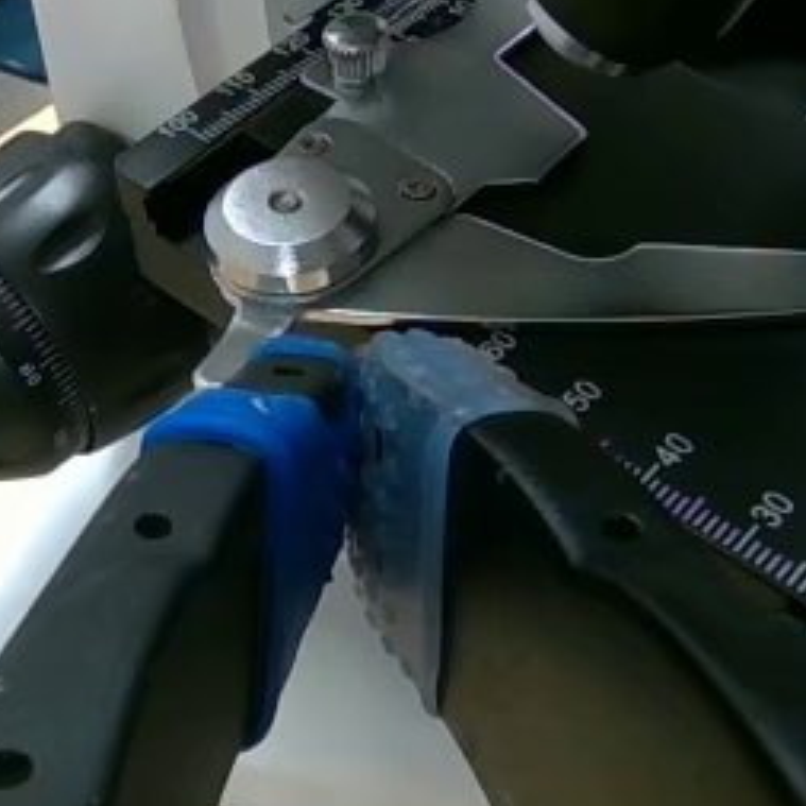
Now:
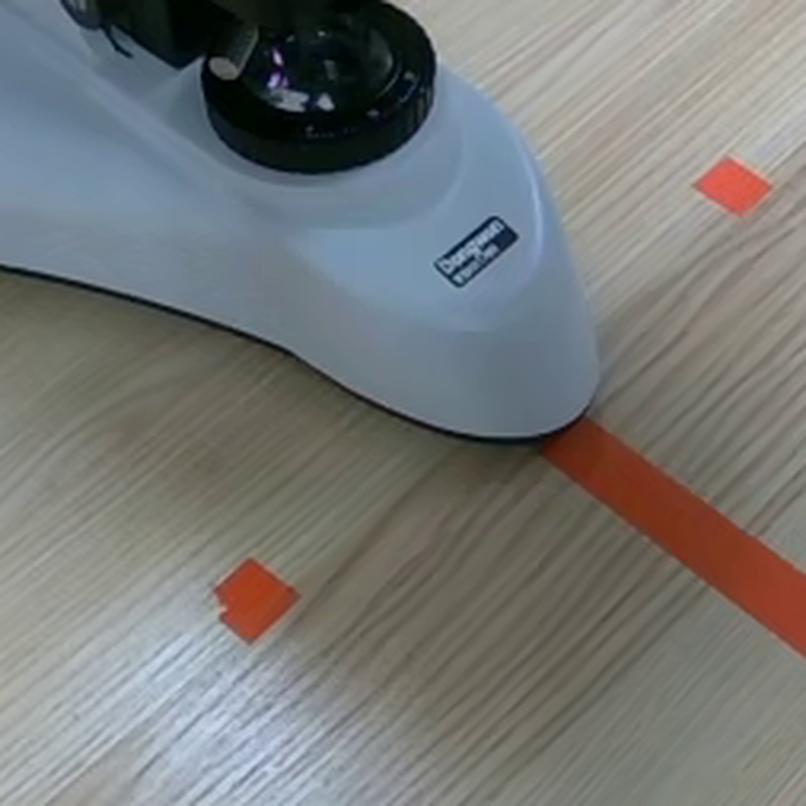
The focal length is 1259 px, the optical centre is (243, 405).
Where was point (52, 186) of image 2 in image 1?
[339, 746]
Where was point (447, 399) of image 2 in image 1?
out of view
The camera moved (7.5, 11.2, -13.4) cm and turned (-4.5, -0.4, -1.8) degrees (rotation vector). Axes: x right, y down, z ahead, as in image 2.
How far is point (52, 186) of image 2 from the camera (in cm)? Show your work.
Match in image 1: (339, 746)
Lens distortion: small
With the camera's turn undone = (339, 746) rotated by (4.5, 0.4, 1.8) degrees = (337, 645)
Shift in y = 645 - 186 = 459 px
Pixels from centre = 645 - 405 = 240 px
Depth = (focal length * move down - pixels from centre * move ahead) / shift = (1259 * 11.2 - 240 * (-13.4)) / 459 = (14100.8 - (-3216)) / 459 = 17316.8 / 459 = 37.7 cm
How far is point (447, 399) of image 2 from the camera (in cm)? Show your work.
Match in image 1: out of view, so can't triangulate
Depth ~ 34.3 cm
